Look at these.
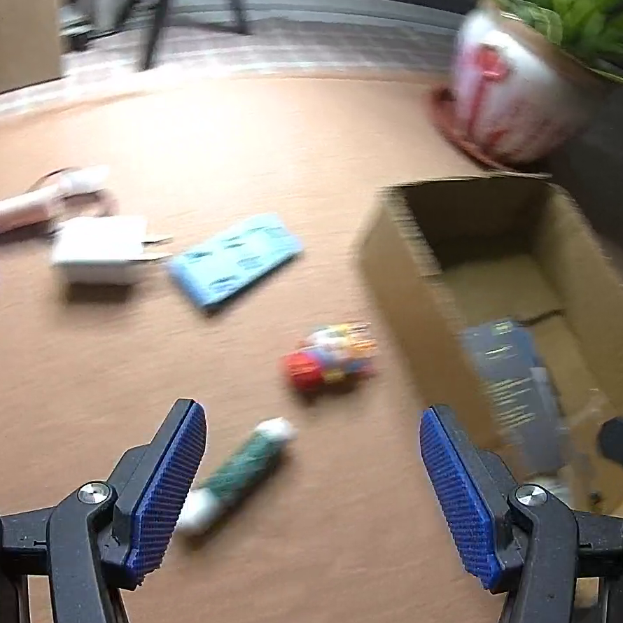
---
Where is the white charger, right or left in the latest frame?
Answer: left
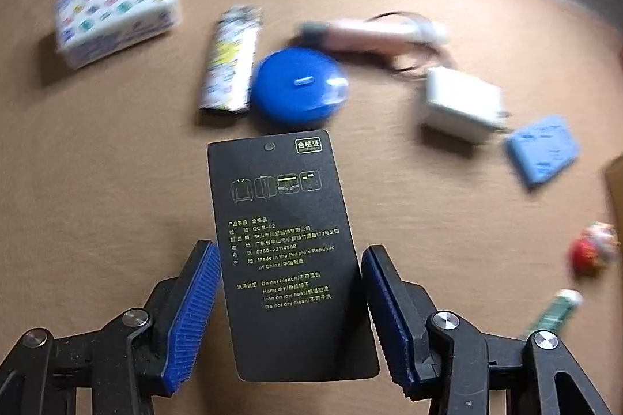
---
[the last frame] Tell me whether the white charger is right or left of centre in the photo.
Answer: right
